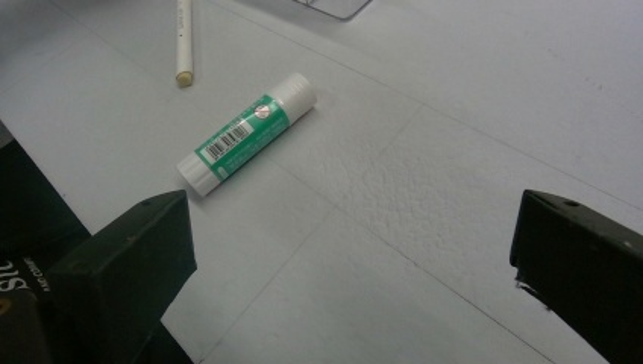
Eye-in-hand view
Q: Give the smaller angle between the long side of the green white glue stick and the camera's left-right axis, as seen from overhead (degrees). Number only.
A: 43
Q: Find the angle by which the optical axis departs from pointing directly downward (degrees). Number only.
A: 29
